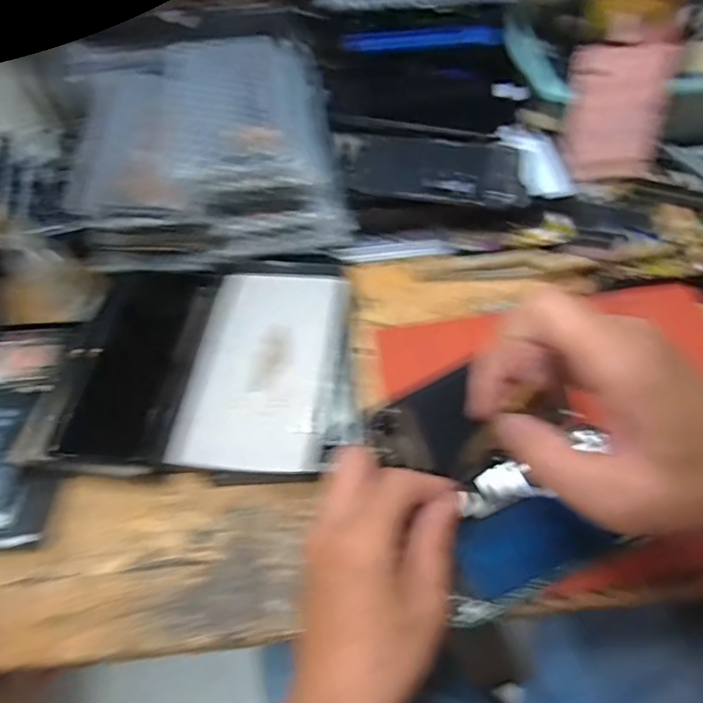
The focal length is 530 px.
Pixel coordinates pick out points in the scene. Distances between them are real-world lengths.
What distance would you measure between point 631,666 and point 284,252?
417 mm

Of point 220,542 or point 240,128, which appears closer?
point 220,542

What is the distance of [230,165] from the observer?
36.2 cm

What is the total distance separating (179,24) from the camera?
0.450 metres

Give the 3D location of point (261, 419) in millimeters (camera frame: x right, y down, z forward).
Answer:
(-60, 45, 352)

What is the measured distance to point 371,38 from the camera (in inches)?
19.37

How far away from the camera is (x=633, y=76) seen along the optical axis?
424mm

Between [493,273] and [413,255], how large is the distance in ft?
0.230

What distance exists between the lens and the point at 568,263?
0.412 m

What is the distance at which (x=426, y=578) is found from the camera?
27.1 cm

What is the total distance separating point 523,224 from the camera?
0.464 metres

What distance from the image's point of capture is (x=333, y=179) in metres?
0.410

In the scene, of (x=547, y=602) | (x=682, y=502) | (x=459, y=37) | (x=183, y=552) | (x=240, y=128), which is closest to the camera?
(x=682, y=502)

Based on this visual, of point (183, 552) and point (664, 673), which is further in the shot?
point (664, 673)

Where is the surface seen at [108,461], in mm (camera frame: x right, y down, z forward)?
(-153, 69, 334)

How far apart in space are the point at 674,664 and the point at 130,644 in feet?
1.281

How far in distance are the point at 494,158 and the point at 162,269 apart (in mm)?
281

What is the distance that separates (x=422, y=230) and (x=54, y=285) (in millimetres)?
300

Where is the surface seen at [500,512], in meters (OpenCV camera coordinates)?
(0.092, 0.099, 0.325)

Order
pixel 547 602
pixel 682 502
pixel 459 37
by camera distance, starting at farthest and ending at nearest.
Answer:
pixel 459 37
pixel 547 602
pixel 682 502

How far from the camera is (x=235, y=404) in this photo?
363mm

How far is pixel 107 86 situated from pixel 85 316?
0.197 m

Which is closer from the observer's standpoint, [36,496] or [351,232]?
[36,496]
